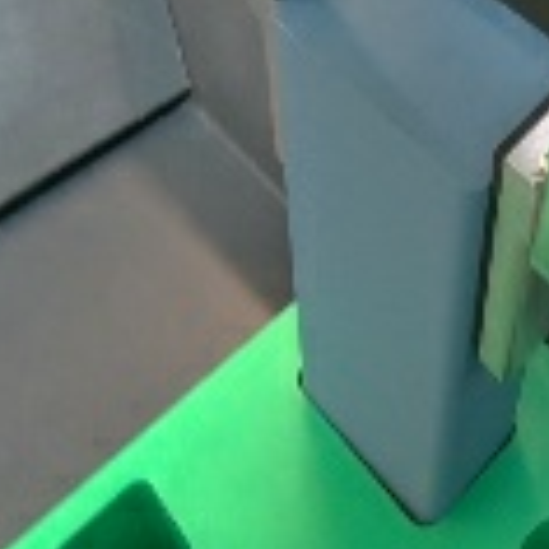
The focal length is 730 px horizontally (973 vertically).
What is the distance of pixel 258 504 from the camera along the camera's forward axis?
0.587 feet

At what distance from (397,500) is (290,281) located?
12.7 centimetres

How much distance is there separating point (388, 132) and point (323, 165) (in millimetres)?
23

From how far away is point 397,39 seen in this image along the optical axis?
4.93 inches

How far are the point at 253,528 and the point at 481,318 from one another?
0.075 meters

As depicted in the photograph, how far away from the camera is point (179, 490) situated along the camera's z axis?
185 millimetres

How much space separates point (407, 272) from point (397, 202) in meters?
0.011

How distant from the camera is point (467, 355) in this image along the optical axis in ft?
0.442

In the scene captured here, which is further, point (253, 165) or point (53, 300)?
point (253, 165)

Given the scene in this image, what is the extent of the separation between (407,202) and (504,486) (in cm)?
7.5

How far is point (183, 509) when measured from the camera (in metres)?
0.182

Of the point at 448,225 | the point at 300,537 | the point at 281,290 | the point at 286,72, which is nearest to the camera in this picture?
the point at 448,225

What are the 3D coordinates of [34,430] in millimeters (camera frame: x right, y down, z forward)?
(-85, 43, 272)

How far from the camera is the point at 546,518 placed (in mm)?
162

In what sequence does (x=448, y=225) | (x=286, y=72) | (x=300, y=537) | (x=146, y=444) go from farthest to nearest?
1. (x=146, y=444)
2. (x=300, y=537)
3. (x=286, y=72)
4. (x=448, y=225)

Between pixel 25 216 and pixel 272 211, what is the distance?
111 millimetres

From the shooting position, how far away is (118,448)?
0.261 metres

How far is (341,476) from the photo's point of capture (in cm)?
17.9

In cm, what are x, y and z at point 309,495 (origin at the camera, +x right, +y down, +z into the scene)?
(0.9, 4.1, 17.8)

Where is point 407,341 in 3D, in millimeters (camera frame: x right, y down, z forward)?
(26, 10, 140)

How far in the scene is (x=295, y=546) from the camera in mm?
170

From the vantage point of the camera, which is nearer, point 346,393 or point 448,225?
point 448,225

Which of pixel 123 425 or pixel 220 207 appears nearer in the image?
pixel 123 425
